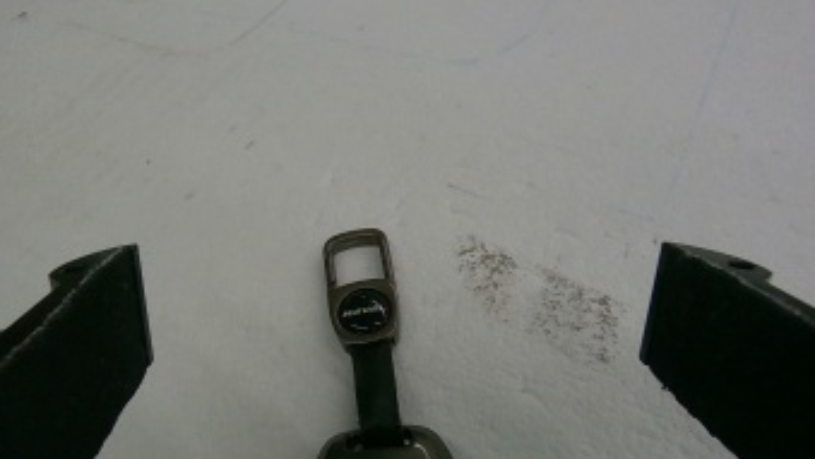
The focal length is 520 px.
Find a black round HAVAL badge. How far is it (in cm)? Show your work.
Position in the image: (366, 308)
Endpoints: (337, 311), (390, 311)
Size in the image = 390 - 337 = 53 px
Physical size ≈ 1.5 cm
Depth = focal length * physical size / size in the image = 520 * 1.5 / 53 = 14.7 cm
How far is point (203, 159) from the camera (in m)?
0.213
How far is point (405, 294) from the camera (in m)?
0.162
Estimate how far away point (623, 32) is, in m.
0.222
